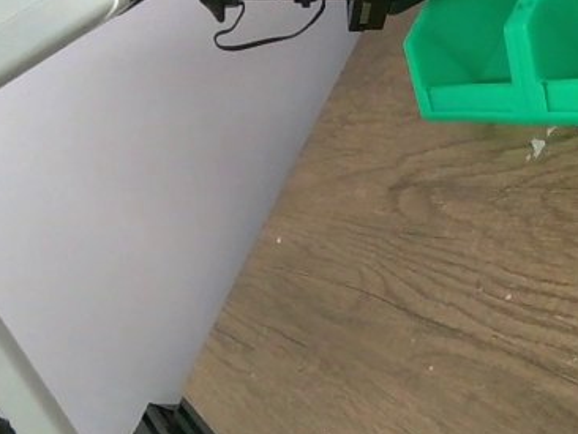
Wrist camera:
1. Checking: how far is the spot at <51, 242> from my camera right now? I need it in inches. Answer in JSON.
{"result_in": 27.1}
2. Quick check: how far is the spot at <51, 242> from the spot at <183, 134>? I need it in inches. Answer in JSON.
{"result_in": 7.7}
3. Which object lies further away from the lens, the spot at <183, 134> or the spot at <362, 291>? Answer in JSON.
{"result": "spot at <183, 134>"}
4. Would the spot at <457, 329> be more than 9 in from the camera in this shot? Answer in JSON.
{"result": true}
